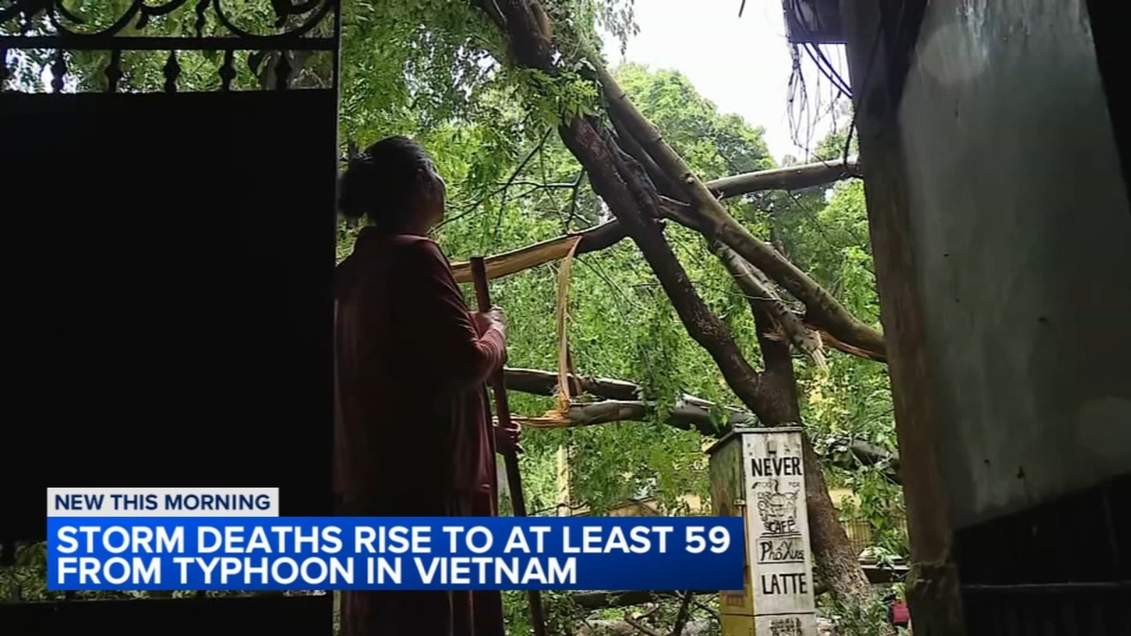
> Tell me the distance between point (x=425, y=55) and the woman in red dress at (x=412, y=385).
Approximately 1.99 metres
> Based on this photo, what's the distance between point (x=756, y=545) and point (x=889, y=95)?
Approximately 1.74 metres
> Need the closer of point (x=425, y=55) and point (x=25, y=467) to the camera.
Point (x=25, y=467)
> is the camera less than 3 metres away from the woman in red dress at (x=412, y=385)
No
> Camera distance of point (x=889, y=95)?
Approximately 3.73 metres
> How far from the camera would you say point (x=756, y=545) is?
Approximately 4.87 metres
